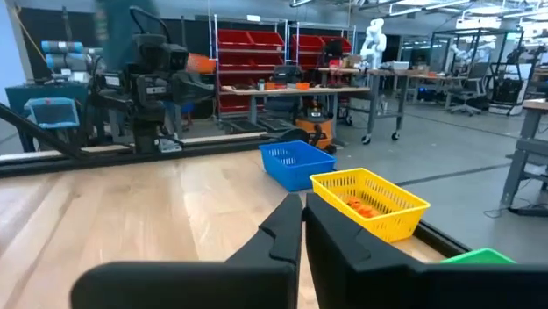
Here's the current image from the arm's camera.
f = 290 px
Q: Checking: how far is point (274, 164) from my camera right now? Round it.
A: approximately 0.5 metres
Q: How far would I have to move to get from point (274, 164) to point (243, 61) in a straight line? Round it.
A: approximately 3.5 metres
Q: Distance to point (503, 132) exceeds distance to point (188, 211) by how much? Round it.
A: approximately 3.3 metres
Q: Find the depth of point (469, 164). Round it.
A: approximately 2.7 metres
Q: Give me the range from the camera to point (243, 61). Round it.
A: approximately 3.7 metres
